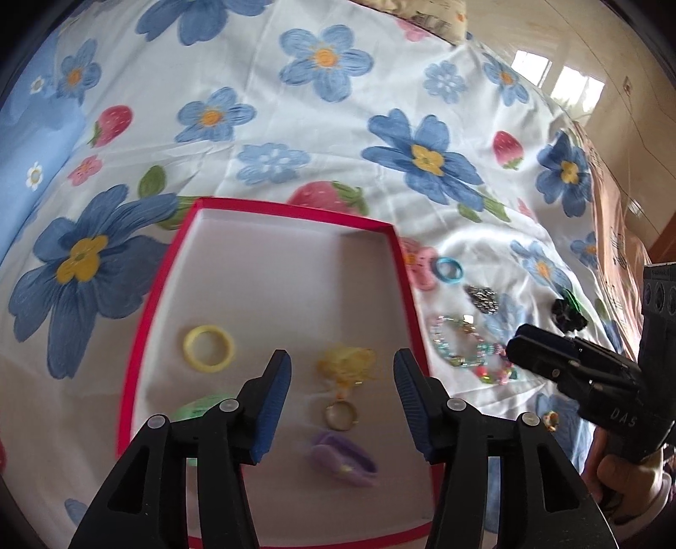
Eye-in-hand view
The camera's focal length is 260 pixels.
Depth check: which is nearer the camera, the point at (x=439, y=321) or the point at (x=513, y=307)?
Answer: The point at (x=439, y=321)
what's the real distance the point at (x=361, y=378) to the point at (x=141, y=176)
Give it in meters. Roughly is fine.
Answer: 0.41 m
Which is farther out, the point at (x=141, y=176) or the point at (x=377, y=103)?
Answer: The point at (x=377, y=103)
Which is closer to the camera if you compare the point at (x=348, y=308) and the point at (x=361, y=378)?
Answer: The point at (x=361, y=378)
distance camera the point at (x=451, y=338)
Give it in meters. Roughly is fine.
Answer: 0.25 m
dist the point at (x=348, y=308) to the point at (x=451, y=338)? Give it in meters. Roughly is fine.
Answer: 0.11 m
